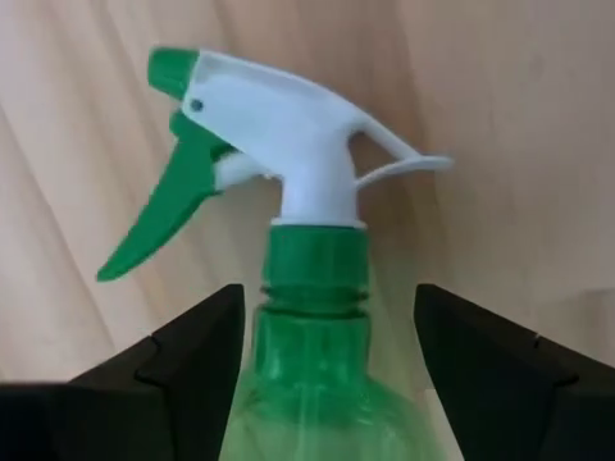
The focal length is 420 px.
Sideways, where's the green spray bottle at x=311, y=359 compared to the fingertips, in m?
0.006 metres left
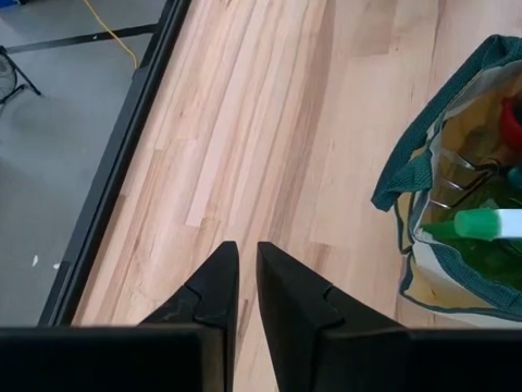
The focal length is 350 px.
Sideways, where's the green spray bottle at x=507, y=223 compared to the fingertips, in m?
0.135 metres right
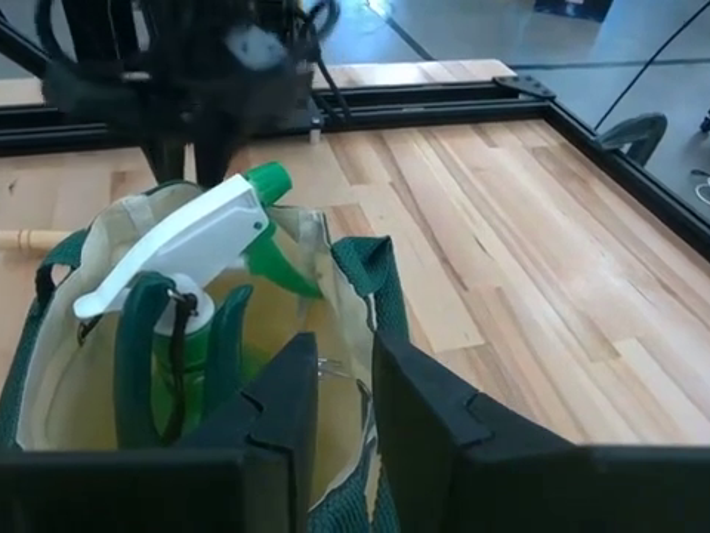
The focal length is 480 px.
Sideways, where's the spray bottle at x=195, y=243 compared to the fingertips, in m?
0.051 metres left
